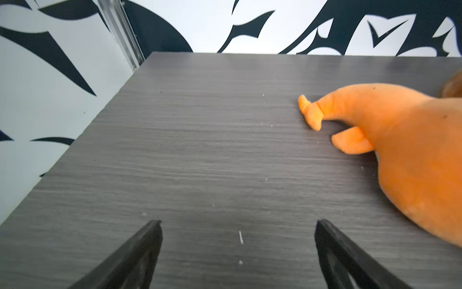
1. How far is the orange plush toy at [399, 149] from the end effector fingertips in cm?
16.7
